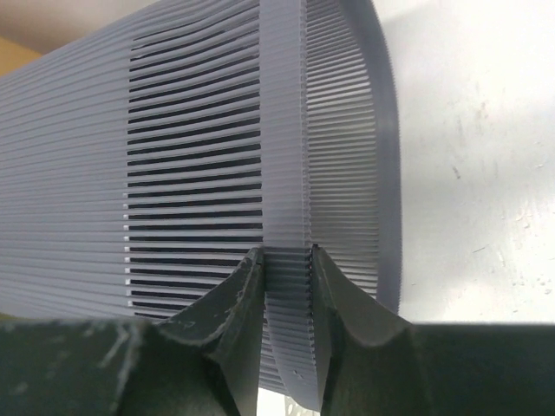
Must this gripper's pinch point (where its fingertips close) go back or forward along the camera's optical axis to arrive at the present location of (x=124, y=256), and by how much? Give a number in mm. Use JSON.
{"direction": "forward", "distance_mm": 36}

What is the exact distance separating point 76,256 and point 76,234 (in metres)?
0.01

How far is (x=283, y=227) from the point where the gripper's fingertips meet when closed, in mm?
14

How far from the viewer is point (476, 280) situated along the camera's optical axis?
1.019 ft

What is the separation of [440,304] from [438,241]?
0.06m

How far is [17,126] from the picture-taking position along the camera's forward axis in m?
0.24

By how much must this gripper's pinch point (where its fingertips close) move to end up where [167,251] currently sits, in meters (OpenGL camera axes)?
(-0.054, -0.003, -0.023)

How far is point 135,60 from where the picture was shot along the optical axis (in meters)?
0.18

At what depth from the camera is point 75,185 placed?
205 millimetres

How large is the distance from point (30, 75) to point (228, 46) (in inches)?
6.08

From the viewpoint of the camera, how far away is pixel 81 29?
54.4 cm

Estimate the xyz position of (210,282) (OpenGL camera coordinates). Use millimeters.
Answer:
(-29, -32, -161)

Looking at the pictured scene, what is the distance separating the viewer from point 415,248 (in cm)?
33.9

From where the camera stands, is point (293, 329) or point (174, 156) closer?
point (293, 329)

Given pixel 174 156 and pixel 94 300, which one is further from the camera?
pixel 94 300

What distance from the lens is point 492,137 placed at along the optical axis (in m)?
0.30

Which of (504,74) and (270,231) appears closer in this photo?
(270,231)

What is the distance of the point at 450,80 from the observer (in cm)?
32.3

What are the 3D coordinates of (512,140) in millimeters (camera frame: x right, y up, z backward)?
(193, 56, -297)

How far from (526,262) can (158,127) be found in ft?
0.97

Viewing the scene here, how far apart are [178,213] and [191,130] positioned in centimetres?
3.8

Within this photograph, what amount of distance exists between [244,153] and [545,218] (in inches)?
10.50

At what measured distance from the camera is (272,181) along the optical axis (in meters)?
0.14

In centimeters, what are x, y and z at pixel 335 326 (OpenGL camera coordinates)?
(1.2, -2.4, -7.5)

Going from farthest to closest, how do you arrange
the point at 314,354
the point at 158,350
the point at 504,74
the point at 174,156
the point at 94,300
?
1. the point at 504,74
2. the point at 94,300
3. the point at 174,156
4. the point at 314,354
5. the point at 158,350

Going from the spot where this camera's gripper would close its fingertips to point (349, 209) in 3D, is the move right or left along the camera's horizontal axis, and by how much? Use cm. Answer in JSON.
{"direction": "right", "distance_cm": 5.6}

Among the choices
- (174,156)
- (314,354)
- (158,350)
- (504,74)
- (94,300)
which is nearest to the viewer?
(158,350)
